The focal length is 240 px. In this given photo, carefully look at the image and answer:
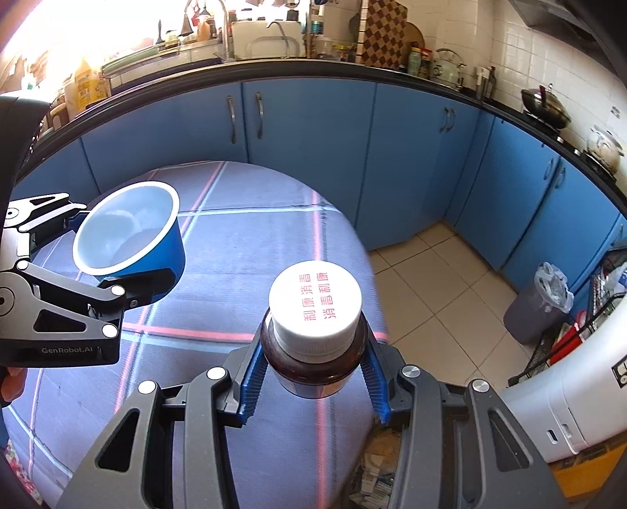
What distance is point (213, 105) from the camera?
39.3cm

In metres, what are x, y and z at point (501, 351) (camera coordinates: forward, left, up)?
(0.750, -0.805, -0.367)

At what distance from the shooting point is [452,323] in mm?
853

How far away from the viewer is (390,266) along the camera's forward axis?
105.3 cm

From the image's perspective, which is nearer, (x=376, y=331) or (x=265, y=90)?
(x=376, y=331)

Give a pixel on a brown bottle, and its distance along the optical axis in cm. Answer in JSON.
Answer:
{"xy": [314, 337], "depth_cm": 6.7}

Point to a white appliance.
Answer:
(579,411)

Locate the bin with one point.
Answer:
(538, 302)

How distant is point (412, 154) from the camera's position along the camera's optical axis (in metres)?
0.761

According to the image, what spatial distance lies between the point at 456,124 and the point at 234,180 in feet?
3.101

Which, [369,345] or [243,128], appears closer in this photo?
[369,345]

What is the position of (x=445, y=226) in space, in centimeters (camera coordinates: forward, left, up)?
(128.5, -80.0, 23.5)

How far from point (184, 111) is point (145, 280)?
0.451 m

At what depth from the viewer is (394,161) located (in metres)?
0.754

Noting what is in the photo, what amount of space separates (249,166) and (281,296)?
35.6cm

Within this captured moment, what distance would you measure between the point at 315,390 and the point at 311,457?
7.5 cm

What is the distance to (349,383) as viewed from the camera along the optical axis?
152 millimetres

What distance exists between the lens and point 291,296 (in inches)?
2.93

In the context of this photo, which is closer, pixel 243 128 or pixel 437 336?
pixel 243 128

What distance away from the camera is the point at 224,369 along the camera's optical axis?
0.077 metres
